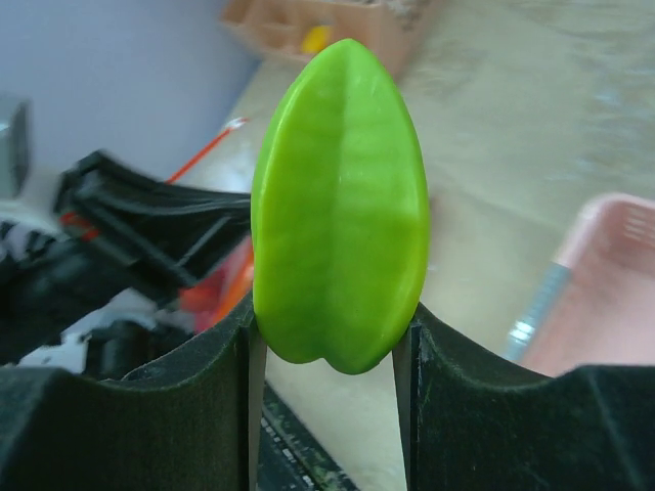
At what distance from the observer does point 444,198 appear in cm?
44.5

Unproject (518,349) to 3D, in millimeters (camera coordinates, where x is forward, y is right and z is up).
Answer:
(292, 135, -72)

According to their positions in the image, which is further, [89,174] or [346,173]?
[89,174]

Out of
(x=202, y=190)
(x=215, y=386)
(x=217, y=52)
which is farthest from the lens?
(x=217, y=52)

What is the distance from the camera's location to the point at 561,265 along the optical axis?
289 millimetres

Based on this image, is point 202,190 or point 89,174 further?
point 202,190

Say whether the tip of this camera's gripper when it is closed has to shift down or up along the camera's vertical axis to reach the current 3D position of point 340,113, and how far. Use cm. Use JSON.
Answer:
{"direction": "up", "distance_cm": 5.0}

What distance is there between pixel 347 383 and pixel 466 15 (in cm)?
46.9

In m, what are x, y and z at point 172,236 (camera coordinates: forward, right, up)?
(0.269, -0.109, 0.009)

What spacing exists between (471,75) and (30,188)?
0.45 m

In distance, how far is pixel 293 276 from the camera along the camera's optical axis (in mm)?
107

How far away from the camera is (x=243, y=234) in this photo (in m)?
0.29

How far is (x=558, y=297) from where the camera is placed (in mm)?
292

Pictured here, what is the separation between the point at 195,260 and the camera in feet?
0.93

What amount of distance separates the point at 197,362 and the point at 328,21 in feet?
1.78

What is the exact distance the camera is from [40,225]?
219 millimetres

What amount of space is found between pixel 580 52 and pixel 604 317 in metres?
0.27

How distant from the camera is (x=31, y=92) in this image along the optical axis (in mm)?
545

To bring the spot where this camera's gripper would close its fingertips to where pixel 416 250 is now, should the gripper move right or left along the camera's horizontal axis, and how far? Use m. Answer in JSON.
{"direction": "right", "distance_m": 0.022}

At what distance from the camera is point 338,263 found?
10.6 cm

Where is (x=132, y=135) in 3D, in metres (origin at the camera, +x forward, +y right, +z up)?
(0.656, -0.332, 0.190)

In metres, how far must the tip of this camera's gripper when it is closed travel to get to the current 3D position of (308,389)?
0.36

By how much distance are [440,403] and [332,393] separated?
404 millimetres

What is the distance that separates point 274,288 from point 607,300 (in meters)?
0.34

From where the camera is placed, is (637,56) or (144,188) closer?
(144,188)

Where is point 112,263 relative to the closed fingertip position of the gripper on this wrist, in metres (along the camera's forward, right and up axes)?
(0.090, -0.133, 0.008)

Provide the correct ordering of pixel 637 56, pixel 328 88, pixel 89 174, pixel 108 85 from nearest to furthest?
1. pixel 328 88
2. pixel 89 174
3. pixel 637 56
4. pixel 108 85
